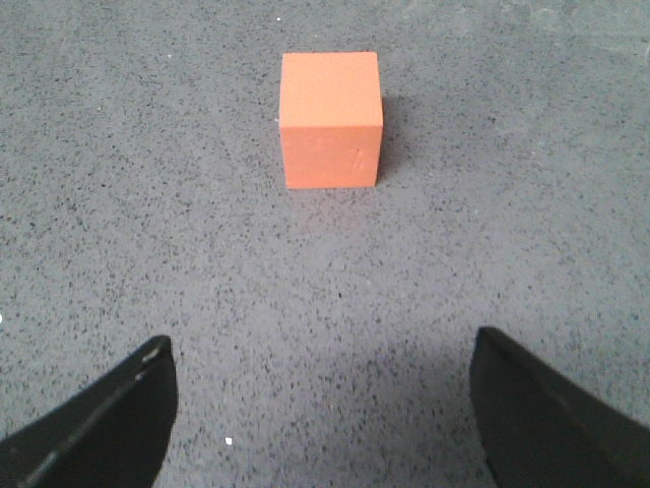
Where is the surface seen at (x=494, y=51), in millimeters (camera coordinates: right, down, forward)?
(137, -144, 401)

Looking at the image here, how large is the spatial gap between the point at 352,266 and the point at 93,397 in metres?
0.23

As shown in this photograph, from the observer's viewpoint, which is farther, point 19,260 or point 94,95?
point 94,95

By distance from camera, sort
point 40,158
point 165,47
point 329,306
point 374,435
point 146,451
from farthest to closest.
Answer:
point 165,47 > point 40,158 > point 329,306 > point 374,435 > point 146,451

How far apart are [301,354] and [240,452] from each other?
0.194 feet

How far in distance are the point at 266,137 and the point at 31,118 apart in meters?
0.17

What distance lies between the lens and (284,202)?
1.095 ft

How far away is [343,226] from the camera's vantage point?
1.064ft

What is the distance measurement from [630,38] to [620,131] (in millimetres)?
104

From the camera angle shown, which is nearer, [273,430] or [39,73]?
[273,430]

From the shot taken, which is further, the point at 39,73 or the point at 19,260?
the point at 39,73

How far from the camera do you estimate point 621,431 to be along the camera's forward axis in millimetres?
74

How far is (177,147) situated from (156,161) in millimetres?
17

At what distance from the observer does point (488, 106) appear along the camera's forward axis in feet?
1.22

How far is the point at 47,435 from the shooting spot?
7.5 cm

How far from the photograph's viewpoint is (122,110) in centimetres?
37.6

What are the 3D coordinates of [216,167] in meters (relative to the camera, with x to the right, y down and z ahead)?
(-0.073, -0.045, 0.349)

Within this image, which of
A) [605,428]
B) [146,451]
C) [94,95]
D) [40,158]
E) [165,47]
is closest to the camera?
[605,428]

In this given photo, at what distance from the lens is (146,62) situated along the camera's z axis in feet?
1.31

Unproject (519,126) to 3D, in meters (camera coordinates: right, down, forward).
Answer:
(0.142, -0.076, 0.363)

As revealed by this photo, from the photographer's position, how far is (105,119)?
0.37m

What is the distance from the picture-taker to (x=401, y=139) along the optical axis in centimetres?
35.8

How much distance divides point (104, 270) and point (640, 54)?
0.43 metres
